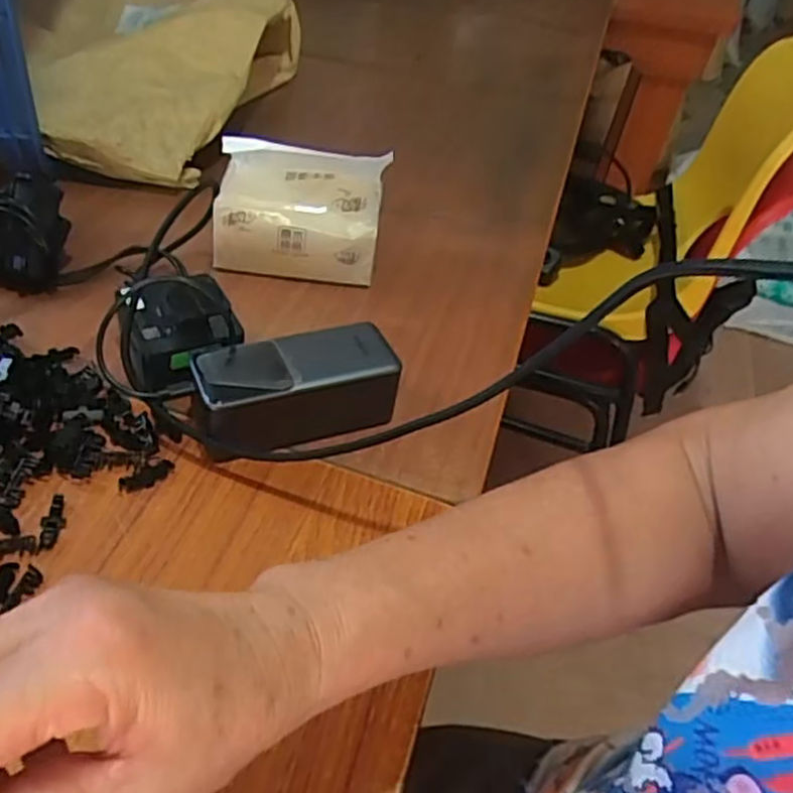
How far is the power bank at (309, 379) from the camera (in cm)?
47.1
